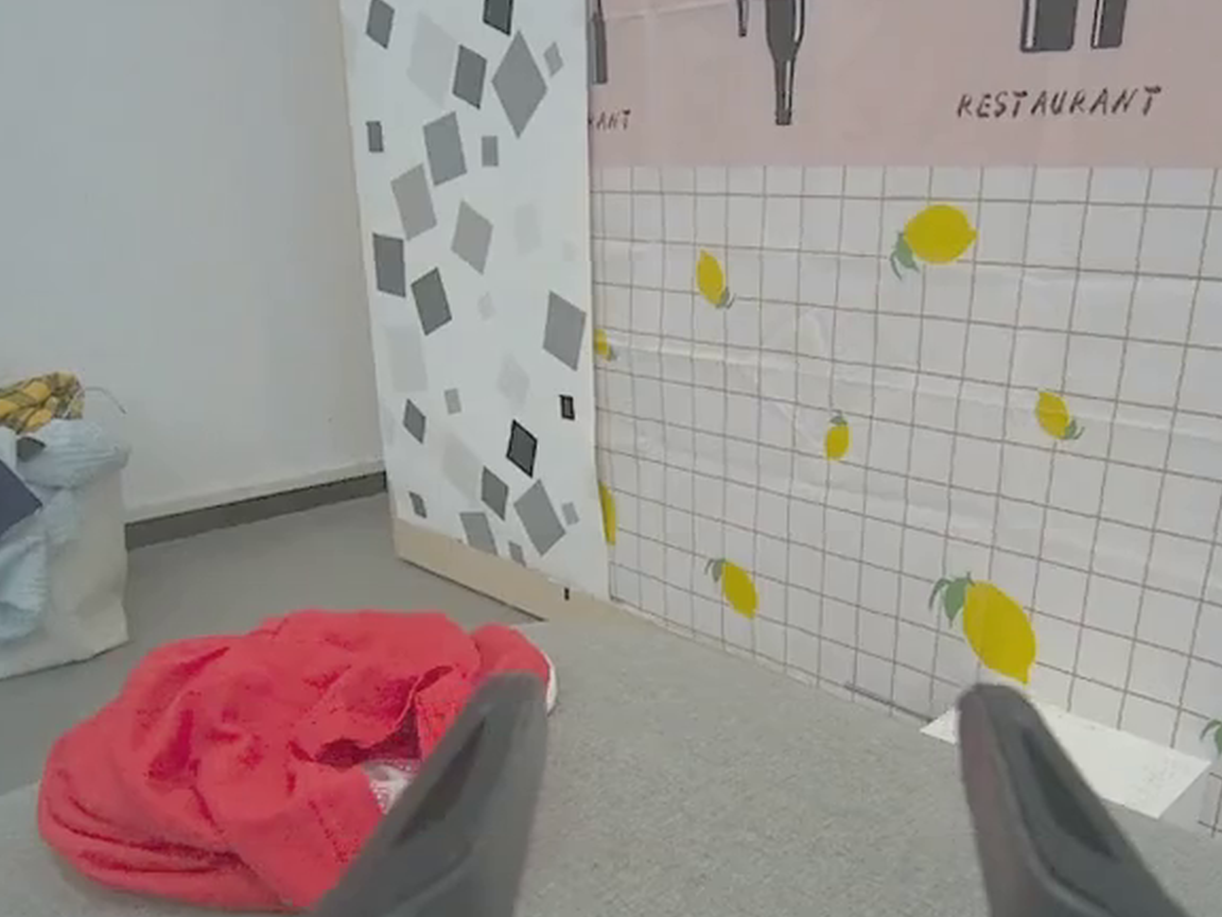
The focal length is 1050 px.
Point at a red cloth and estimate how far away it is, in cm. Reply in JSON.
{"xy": [202, 790], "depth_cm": 36.7}
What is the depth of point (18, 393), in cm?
156.7
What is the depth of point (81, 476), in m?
1.340
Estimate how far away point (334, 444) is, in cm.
208.2
